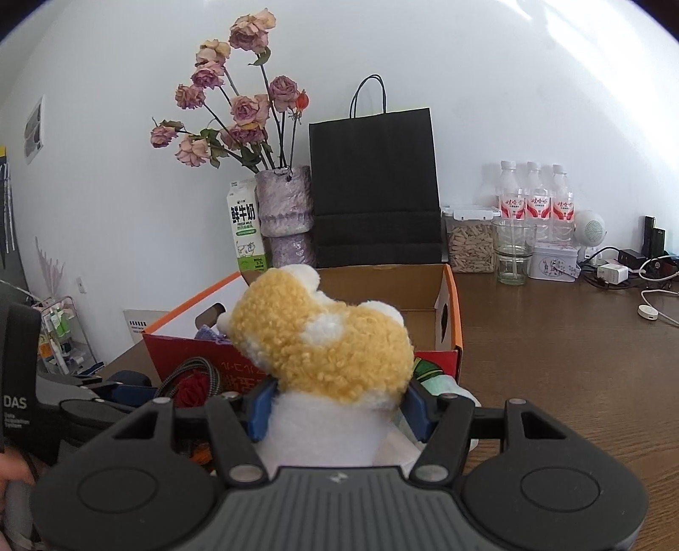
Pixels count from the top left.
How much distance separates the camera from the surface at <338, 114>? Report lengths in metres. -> It's roughly 0.635 metres from the lens.
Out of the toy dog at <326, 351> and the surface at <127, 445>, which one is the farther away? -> The toy dog at <326, 351> is further away.
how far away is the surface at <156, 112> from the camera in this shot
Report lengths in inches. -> Close to 29.6 inches.
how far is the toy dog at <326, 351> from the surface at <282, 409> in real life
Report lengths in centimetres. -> Roughly 2.8 centimetres.
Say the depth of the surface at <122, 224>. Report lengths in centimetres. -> Looks like 96.6 centimetres.
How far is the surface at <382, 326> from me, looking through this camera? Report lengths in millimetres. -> 121 millimetres or so.
